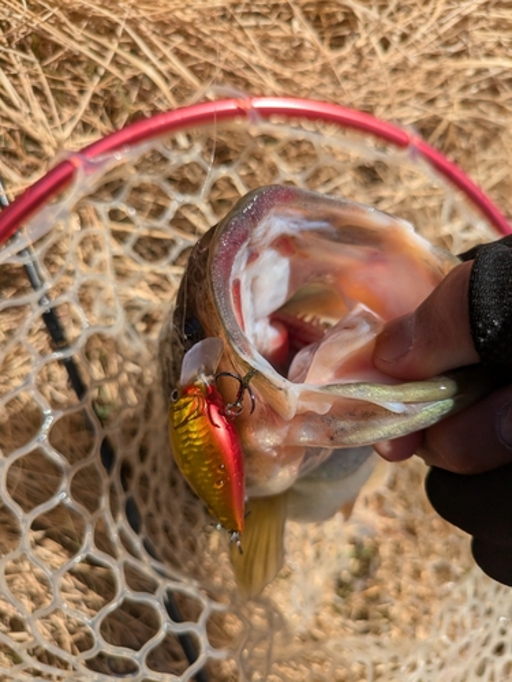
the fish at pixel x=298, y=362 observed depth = 32 cm
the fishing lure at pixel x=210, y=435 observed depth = 28 cm
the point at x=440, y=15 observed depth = 43 cm
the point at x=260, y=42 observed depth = 42 cm
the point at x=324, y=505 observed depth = 37 cm
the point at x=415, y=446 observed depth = 32 cm
